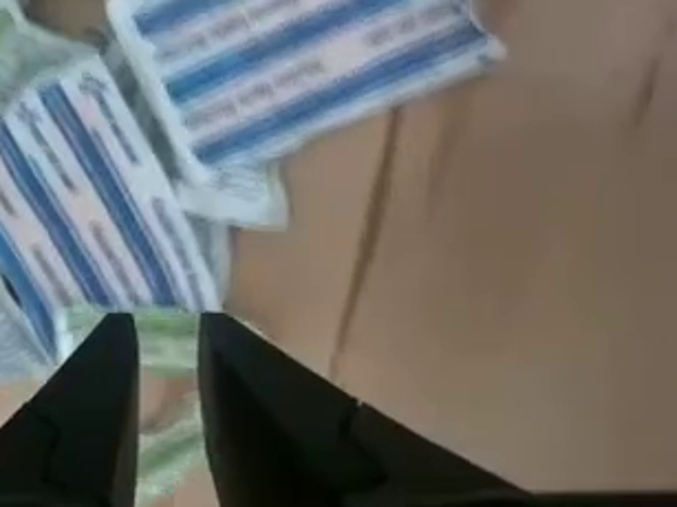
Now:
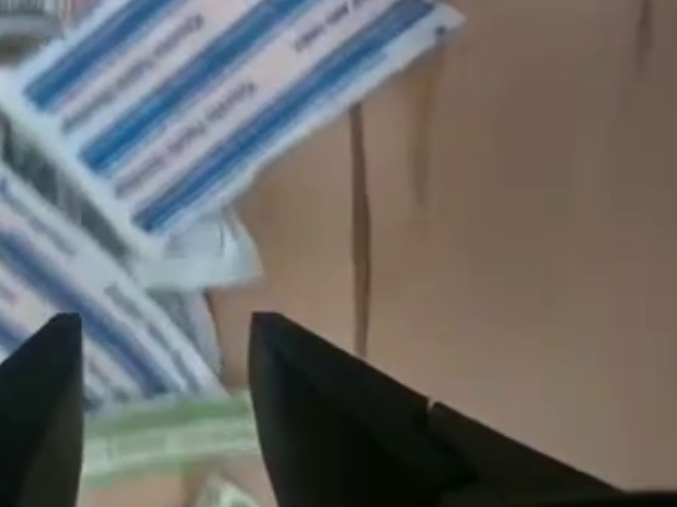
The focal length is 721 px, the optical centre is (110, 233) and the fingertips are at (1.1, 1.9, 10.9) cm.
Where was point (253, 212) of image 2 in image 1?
[292, 171]
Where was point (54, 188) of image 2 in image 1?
[134, 104]
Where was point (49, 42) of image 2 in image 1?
out of view
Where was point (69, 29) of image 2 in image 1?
out of view
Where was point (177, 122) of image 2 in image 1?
[251, 78]
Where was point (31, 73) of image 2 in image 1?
[144, 4]
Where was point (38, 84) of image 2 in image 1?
[146, 15]
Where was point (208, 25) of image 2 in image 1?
[299, 4]
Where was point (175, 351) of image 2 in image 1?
[193, 273]
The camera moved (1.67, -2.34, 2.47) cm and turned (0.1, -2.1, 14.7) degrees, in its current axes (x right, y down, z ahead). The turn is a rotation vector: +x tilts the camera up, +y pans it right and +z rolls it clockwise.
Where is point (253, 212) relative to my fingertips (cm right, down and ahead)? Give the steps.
Match in image 1: (292, 171)
Lens distortion: small
Corrected for the turn = (292, 171) rotated by (-0.1, 2.1, -14.7) degrees = (298, 124)
Shift in y = 124 - 212 = -88 px
Pixels from centre = 124 - 233 = -109 px
Depth = (focal length * move down - pixels from centre * move ahead) / shift = (721 * (-2.34) - (-109) * 2.47) / (-88) = (-1687.14 - (-269.23)) / (-88) = -1417.91 / (-88) = 16.1 cm
Right of the camera = (x - centre x) * depth / focal length = (253 - 110) * 16.1 / 721 = 3.2 cm
Down from the camera = (y - centre y) * depth / focal length = (212 - 233) * 16.1 / 721 = -0.5 cm
Offset = (right, down, depth) - fingertips = (3.2, -0.5, 16.1) - (1.1, 1.9, 10.9) = (2.1, -2.4, 5.2) cm
If I closed now, would that point be between the fingertips? no
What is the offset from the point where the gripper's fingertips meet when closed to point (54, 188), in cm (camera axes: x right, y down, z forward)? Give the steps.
Match in image 1: (134, 104)
Lens distortion: small
Corrected for the turn = (134, 104) rotated by (-0.1, 2.1, -14.7) degrees = (127, 100)
Shift in y = 100 - 188 = -88 px
Pixels from centre = 100 - 233 = -133 px
Depth = (focal length * move down - pixels from centre * move ahead) / shift = (721 * (-2.34) - (-133) * 2.47) / (-88) = (-1687.14 - (-328.51)) / (-88) = -1358.63 / (-88) = 15.4 cm
Right of the camera = (x - centre x) * depth / focal length = (54 - 110) * 15.4 / 721 = -1.2 cm
Down from the camera = (y - centre y) * depth / focal length = (188 - 233) * 15.4 / 721 = -1.0 cm
Offset = (right, down, depth) - fingertips = (-1.2, -1.0, 15.4) - (1.1, 1.9, 10.9) = (-2.3, -2.9, 4.5) cm
If I closed now, would that point be between the fingertips? no
